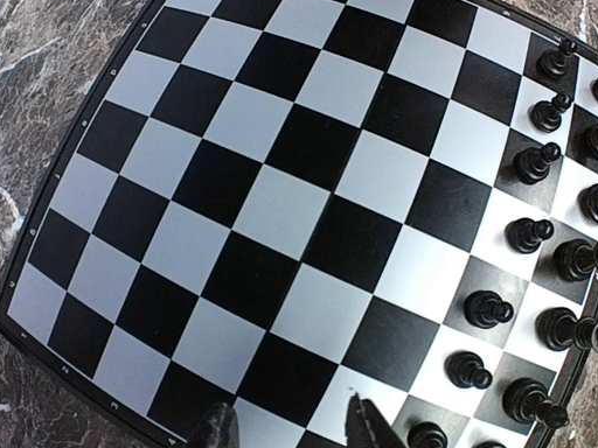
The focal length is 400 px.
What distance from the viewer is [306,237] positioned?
0.165 meters

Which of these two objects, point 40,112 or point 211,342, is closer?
point 211,342

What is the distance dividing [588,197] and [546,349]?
0.233 feet

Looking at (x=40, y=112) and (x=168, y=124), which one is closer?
(x=168, y=124)

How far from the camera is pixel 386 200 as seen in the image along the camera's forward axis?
0.539ft

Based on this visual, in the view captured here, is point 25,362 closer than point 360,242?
No

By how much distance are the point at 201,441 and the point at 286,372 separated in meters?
0.088

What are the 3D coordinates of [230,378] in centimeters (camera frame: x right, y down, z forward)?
(-2.8, 6.5, 15.9)

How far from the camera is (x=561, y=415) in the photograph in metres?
0.113

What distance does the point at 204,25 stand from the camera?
0.612 ft

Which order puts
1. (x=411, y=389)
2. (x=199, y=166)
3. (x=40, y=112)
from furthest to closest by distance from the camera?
1. (x=40, y=112)
2. (x=199, y=166)
3. (x=411, y=389)

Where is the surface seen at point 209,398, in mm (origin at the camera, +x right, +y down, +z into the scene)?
(-38, 75, 158)

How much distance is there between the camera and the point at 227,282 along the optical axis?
0.165 m

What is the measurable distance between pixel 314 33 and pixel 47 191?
159mm

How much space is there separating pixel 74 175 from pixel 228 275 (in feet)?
0.317

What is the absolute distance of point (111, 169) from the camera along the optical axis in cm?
17.8

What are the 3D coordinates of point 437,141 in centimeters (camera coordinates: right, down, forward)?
(6.1, -3.6, 16.7)

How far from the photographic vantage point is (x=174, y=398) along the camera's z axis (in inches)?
6.27

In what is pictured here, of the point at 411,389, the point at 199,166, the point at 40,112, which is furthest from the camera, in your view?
the point at 40,112

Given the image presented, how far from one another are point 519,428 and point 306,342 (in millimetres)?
105

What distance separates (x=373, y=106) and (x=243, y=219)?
7.6cm

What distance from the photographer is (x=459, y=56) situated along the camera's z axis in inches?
6.78

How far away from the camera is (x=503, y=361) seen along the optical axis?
14.9 cm
